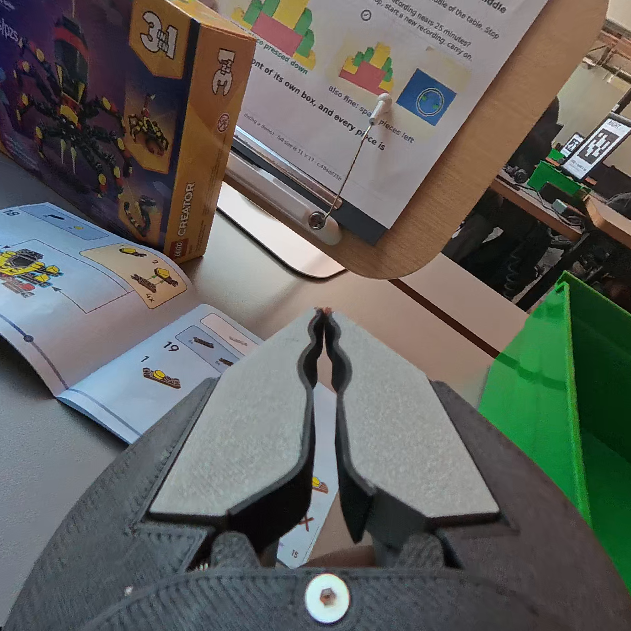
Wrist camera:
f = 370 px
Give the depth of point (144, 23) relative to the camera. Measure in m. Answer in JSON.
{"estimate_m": 0.190}
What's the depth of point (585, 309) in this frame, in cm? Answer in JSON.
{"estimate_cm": 30.2}
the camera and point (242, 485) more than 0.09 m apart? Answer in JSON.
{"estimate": false}
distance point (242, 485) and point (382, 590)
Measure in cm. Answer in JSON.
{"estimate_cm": 3.1}
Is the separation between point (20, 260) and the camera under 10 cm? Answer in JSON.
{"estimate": false}
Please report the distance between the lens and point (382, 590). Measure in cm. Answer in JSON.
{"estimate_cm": 4.7}
